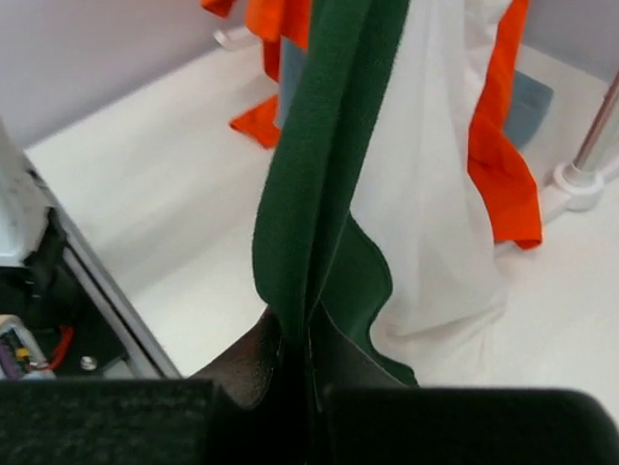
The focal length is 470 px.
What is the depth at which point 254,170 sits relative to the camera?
0.62 metres

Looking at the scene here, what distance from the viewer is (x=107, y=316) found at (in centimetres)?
50.3

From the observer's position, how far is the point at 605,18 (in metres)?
0.66

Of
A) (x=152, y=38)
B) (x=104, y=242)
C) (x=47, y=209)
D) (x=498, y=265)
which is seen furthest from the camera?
(x=152, y=38)

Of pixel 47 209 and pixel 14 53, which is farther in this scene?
pixel 14 53

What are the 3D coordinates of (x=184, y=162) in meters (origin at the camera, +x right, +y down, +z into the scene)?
(-0.170, -0.095, 0.637)

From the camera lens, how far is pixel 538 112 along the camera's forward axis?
628mm

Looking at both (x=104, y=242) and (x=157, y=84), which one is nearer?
(x=104, y=242)

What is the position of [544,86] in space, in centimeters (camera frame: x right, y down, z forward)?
(33.5, -20.8, 67.2)

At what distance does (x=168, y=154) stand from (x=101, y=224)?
13.6 centimetres

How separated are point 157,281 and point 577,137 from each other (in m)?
0.56

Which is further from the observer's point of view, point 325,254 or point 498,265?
point 498,265

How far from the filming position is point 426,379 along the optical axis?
43.7 centimetres

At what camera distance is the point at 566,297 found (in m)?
0.48

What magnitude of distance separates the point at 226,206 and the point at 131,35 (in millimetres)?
332

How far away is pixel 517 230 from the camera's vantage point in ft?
1.60

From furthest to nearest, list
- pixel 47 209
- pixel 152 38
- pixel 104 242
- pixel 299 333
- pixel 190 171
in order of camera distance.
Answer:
pixel 152 38 → pixel 190 171 → pixel 104 242 → pixel 47 209 → pixel 299 333

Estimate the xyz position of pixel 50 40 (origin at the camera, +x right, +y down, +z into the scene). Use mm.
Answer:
(-350, -260, 628)

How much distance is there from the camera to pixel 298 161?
0.10 meters

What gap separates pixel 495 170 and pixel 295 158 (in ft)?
1.62

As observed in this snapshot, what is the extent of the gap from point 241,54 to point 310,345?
2.499 ft

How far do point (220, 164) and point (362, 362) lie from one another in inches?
22.34

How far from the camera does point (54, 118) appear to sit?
69.3 cm
